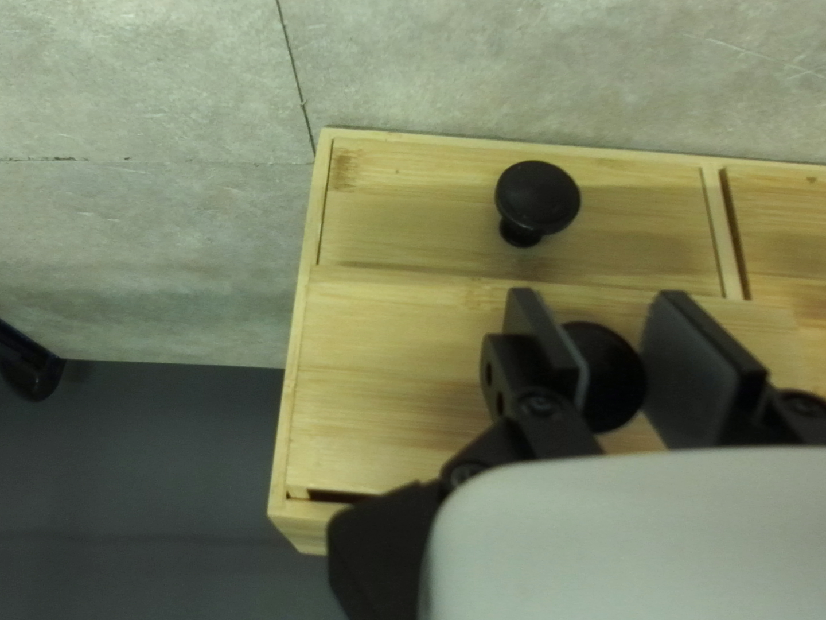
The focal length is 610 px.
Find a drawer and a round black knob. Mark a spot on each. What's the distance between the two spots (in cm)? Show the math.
Drawer: pixel (397, 378), depth ≈ 18.7 cm
Round black knob: pixel (609, 378), depth ≈ 16.2 cm
Gap in the image plane ≈ 5.4 cm
Depth gap = 18.7 - 16.2 = 2.5 cm
Straight-line distance = √(gap in the image plane² + depth gap²) = √(5.4² + 2.5²) = 6.0 cm
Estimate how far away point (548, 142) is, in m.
0.266
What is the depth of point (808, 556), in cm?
6.7
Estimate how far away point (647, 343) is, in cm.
15.8
